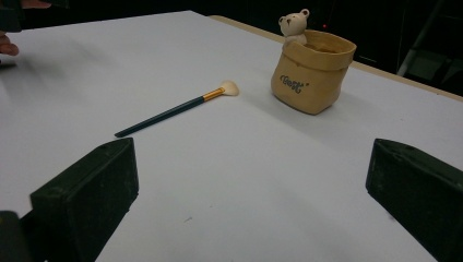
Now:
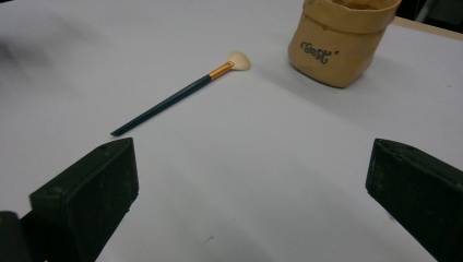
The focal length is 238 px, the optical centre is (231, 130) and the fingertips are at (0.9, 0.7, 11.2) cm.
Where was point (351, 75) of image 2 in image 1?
[320, 104]
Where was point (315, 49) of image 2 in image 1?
[291, 81]
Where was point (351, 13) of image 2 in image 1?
[316, 54]
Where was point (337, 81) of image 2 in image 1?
[309, 108]
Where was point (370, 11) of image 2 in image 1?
[330, 54]
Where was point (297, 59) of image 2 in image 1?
[277, 89]
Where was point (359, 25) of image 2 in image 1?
[323, 64]
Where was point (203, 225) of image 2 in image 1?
[185, 209]
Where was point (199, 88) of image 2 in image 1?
[193, 106]
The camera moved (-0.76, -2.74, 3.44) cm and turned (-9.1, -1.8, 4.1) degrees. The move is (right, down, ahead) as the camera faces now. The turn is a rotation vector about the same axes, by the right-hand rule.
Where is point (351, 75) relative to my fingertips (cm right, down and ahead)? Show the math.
Match in image 1: (320, 104)
Lens distortion: small
Corrected for the turn = (320, 104) rotated by (9.1, 1.8, -4.1) degrees = (328, 57)
Disparity in x = 328 - 351 = -23 px
Pixels from centre = 328 - 231 = 97 px
Depth = (focal length * move right - pixels from centre * move ahead) / disparity = (238 * (-0.76) - 97 * 3.44) / (-23) = (-180.88 - 333.68) / (-23) = -514.56 / (-23) = 22.4 cm
Right of the camera = (x - centre x) * depth / focal length = (351 - 231) * 22.4 / 238 = 11.3 cm
Down from the camera = (y - centre y) * depth / focal length = (75 - 130) * 22.4 / 238 = -5.2 cm
From the fingertips = (right, down, depth) - fingertips = (11.3, -5.2, 22.4) - (0.9, 0.7, 11.2) = (10.4, -5.9, 11.2) cm
Between the fingers? no
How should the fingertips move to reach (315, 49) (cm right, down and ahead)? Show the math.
Match in image 1: (291, 81)
Lens distortion: small
Corrected for the turn = (291, 81) rotated by (9.1, 1.8, -4.1) degrees = (297, 35)
Disparity in x = 297 - 315 = -18 px
Pixels from centre = 297 - 231 = 66 px
Depth = (focal length * move right - pixels from centre * move ahead) / disparity = (238 * (-0.76) - 66 * 3.44) / (-18) = (-180.88 - 227.04) / (-18) = -407.92 / (-18) = 22.7 cm
Right of the camera = (x - centre x) * depth / focal length = (315 - 231) * 22.7 / 238 = 8.0 cm
Down from the camera = (y - centre y) * depth / focal length = (49 - 130) * 22.7 / 238 = -7.7 cm
From the fingertips = (right, down, depth) - fingertips = (8.0, -7.7, 22.7) - (0.9, 0.7, 11.2) = (7.1, -8.4, 11.5) cm
Between the fingers? no
